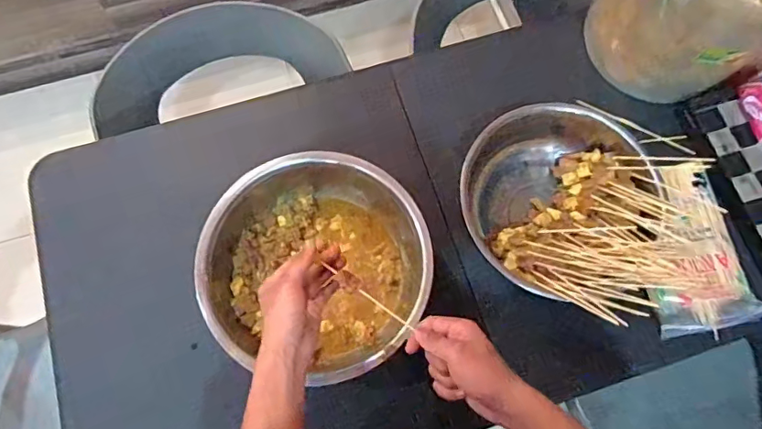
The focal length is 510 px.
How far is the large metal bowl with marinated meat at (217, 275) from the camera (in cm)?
71.0
